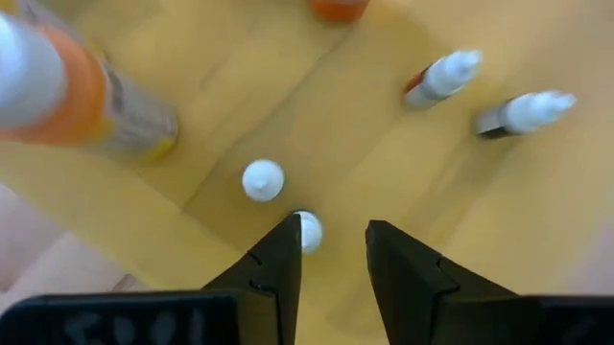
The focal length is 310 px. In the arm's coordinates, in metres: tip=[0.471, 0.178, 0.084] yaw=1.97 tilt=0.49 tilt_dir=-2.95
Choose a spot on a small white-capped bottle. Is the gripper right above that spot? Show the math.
Small white-capped bottle: at (446, 76)
Where the gripper would land: (318, 225)
Error right in the image ≈ 0.054 m
Error up in the image ≈ 0.067 m
Image right, in the arm's axes = (cos(yaw), sin(yaw)) = (cos(1.97), sin(1.97)) = (-0.389, 0.921)
Image up, in the arm's axes = (-sin(yaw), cos(yaw)) = (-0.921, -0.389)
Move = error right · image right + error up · image up = 0.054 · (-0.389, 0.921) + 0.067 · (-0.921, -0.389) = (-0.083, 0.024) m
Goal = tip + move = (0.471, 0.178) + (-0.083, 0.024) = (0.388, 0.202) m
Length of the move = √((-0.083)² + 0.024²) = 0.086 m
Lined up (within 0.02 m)? 0.086 ≥ 0.02, so no
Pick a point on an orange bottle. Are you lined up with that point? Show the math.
Orange bottle: at (73, 105)
Where the gripper would land: (318, 225)
Error right in the image ≈ -0.079 m
Error up in the image ≈ 0.036 m
Image right, in the arm's axes = (cos(yaw), sin(yaw)) = (cos(1.97), sin(1.97)) = (-0.389, 0.921)
Image up, in the arm's axes = (-sin(yaw), cos(yaw)) = (-0.921, -0.389)
Move = error right · image right + error up · image up = -0.079 · (-0.389, 0.921) + 0.036 · (-0.921, -0.389) = (-0.002, -0.087) m
Goal = tip + move = (0.471, 0.178) + (-0.002, -0.087) = (0.469, 0.091) m
Length of the move = √((-0.002)² + (-0.087)²) = 0.087 m
Lined up (within 0.02 m)? 0.087 ≥ 0.02, so no
